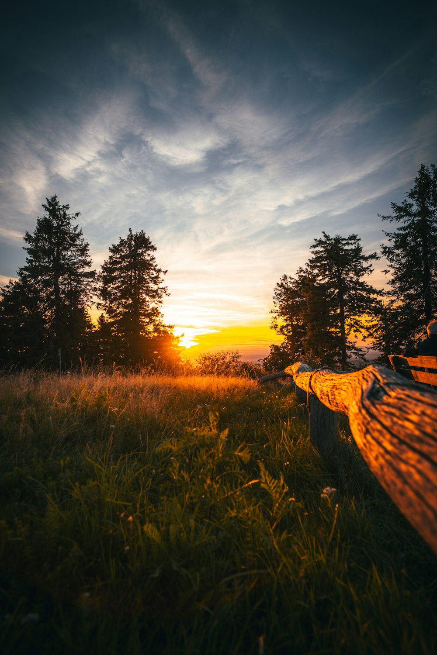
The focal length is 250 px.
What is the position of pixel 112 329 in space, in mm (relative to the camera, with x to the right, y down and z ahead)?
(-9714, 181, 23141)

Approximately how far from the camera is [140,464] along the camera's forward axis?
242 centimetres

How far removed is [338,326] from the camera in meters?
23.3

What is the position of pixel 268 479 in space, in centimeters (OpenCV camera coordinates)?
(35, 106, 175)

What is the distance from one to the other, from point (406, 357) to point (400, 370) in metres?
0.22

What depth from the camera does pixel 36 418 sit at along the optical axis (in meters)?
3.10

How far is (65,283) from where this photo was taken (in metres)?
22.5

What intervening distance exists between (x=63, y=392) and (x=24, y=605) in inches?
143

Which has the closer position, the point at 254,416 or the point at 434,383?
the point at 434,383

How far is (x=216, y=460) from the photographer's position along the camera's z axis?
2.20 meters

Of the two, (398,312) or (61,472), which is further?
(398,312)

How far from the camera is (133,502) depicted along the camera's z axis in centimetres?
178

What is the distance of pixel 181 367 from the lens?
42.5ft

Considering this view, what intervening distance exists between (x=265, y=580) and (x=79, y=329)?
23399mm

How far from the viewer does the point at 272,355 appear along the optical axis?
1154 inches

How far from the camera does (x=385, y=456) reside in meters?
1.10

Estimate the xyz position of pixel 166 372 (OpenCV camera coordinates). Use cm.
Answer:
(-246, 211, 1186)

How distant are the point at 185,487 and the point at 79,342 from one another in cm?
2302

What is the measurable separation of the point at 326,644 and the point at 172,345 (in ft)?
80.2

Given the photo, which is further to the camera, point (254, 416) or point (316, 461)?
point (254, 416)

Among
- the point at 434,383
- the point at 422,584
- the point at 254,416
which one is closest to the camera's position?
the point at 422,584

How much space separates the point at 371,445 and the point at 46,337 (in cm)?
2389

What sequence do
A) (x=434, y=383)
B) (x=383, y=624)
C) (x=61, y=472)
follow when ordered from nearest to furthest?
1. (x=383, y=624)
2. (x=61, y=472)
3. (x=434, y=383)
